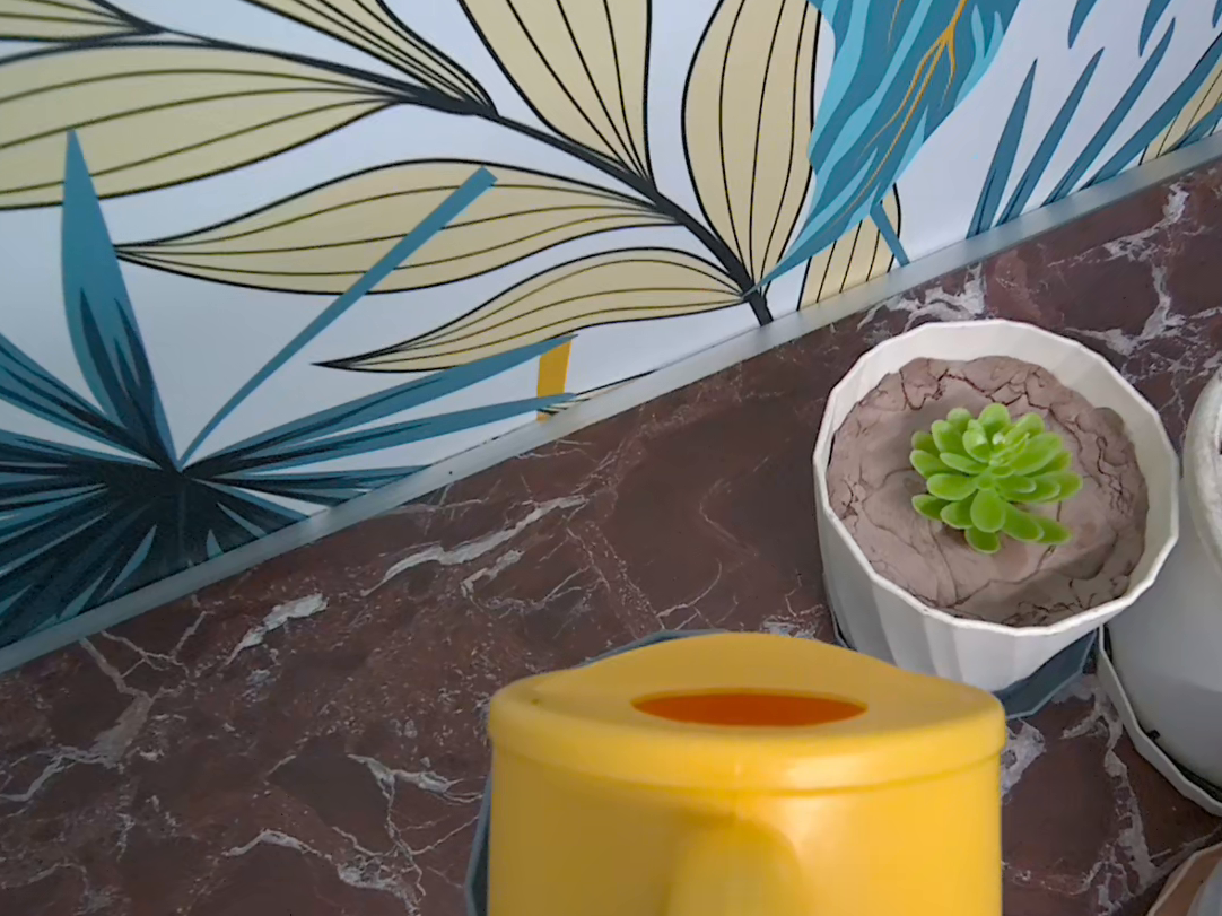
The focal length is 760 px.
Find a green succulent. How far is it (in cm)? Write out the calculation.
Position in the image: (992, 465)
Opposite edges: (927, 486), (1068, 468)
Span in the image = sqrt((1068 - 927)**2 + (486 - 468)**2) = 142 px
Actual span ~ 5.6 cm
Distance from the camera = focal length * actual span / span in the image = 760 * 5.6 / 142 = 30.0 cm
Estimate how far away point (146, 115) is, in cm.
30.8
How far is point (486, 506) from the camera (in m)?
0.482
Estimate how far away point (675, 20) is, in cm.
37.2
